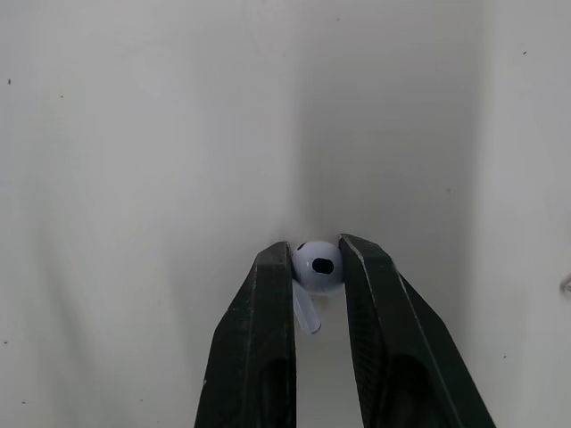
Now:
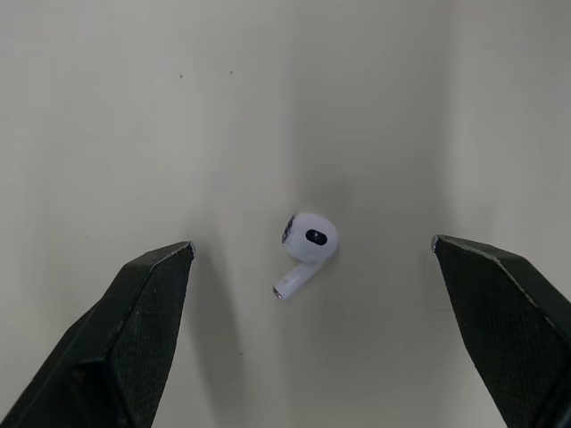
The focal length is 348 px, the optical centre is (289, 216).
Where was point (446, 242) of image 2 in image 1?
on the gripper
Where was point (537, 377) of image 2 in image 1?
on the gripper
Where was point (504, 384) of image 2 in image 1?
on the gripper
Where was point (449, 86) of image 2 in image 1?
out of view
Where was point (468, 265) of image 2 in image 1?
on the gripper
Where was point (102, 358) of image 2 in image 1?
on the gripper
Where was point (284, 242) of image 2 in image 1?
moved
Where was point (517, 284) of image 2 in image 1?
on the gripper
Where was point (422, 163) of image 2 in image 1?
out of view
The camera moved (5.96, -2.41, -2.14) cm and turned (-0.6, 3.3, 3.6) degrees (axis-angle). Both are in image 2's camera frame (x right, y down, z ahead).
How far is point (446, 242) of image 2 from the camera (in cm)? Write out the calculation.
Match in image 1: it moves with the camera, so can't triangulate
Depth ≈ 9.6 cm
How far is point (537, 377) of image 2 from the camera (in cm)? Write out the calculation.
Match in image 1: it moves with the camera, so can't triangulate
Depth ≈ 6.1 cm
